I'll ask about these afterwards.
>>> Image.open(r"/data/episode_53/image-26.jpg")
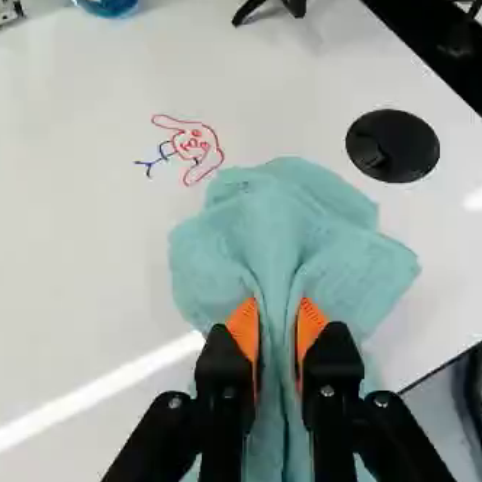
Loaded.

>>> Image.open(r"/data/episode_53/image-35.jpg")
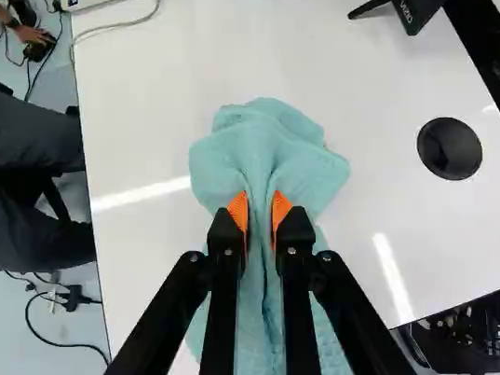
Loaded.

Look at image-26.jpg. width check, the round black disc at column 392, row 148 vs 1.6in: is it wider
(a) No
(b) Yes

b

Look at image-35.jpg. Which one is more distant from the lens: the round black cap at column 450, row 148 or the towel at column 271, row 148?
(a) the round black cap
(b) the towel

a

